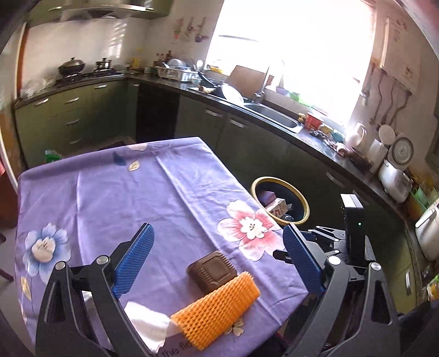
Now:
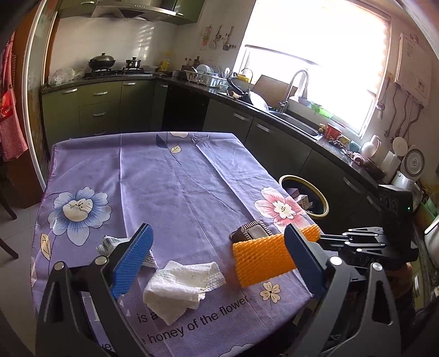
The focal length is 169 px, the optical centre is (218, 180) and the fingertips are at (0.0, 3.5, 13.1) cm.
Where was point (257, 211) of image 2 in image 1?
[220, 235]
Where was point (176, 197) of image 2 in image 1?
[131, 228]
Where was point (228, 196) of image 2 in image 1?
[187, 220]
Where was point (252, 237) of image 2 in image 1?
[208, 274]
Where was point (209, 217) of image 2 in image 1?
[165, 250]
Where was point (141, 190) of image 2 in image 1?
[97, 223]
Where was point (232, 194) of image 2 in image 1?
[191, 216]
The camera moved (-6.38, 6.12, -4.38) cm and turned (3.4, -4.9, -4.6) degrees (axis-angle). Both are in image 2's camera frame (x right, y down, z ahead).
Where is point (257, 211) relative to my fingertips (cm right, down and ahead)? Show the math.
Match in image 1: (220, 235)
Lens distortion: small
Corrected for the turn = (220, 235) rotated by (-3.4, 4.9, 4.6) degrees = (230, 247)
Disparity in y = 247 − 211 = 36 px
Pixels from centre = 247 − 180 = 67 px
Depth = (focal length × move down − pixels from centre × move ahead) / disparity = (169 × 6.12 − 67 × (-4.38)) / 36 = (1034.28 − (-293.46)) / 36 = 1327.74 / 36 = 36.9 cm
Right of the camera ≈ 8.8 cm
Down from the camera ≈ 7.0 cm
Offset = (right, down, depth) − fingertips = (8.8, 7.0, 36.9) − (0.0, 3.5, 13.1) = (8.8, 3.5, 23.8) cm
Between the fingers? no
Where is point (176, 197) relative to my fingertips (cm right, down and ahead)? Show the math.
Match in image 1: (131, 228)
Lens distortion: too large to triangulate
Estimated depth ≈ 33.4 cm
Right of the camera = (x − centre x) × depth / focal length = (176 − 218) × 33.4 / 169 = -8.3 cm
Down from the camera = (y − centre y) × depth / focal length = (197 − 180) × 33.4 / 169 = 3.4 cm
Offset = (right, down, depth) − fingertips = (-8.3, 3.4, 33.4) − (0.0, 3.5, 13.1) = (-8.3, -0.1, 20.3) cm
Between the fingers? no
